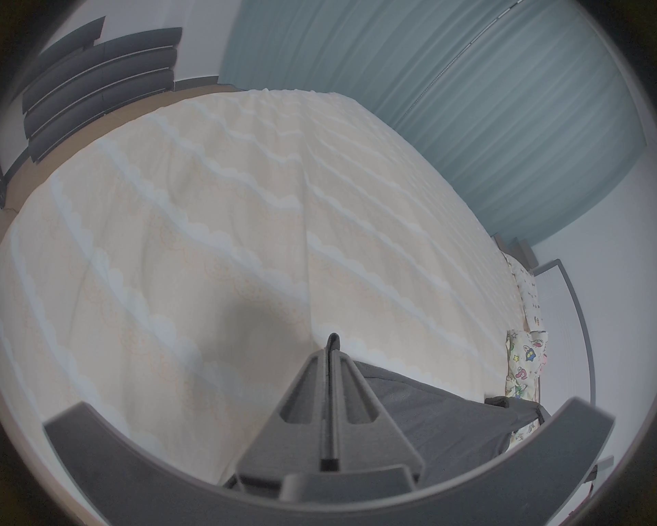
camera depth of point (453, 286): 12.0 inches
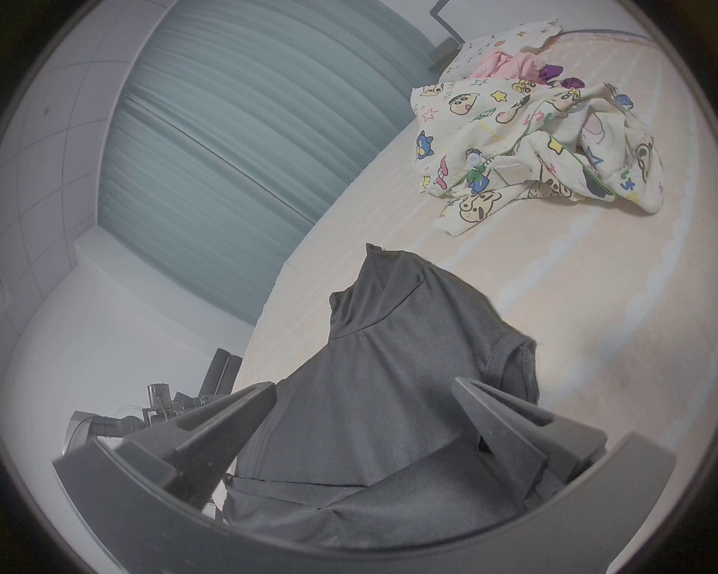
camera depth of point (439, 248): 8.7 inches
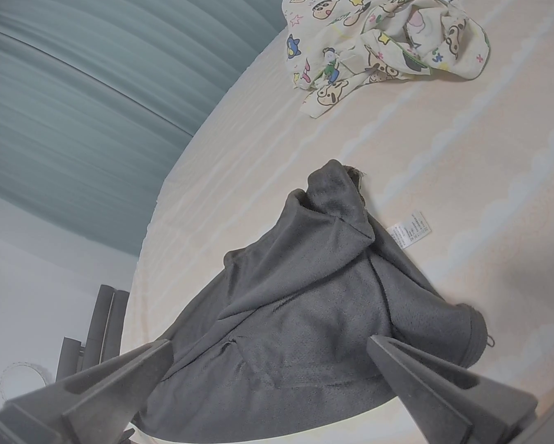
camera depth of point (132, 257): 86.8 inches
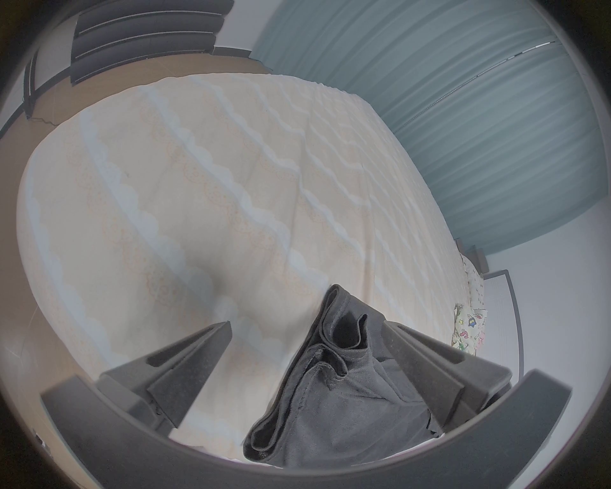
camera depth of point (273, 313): 4.9 inches
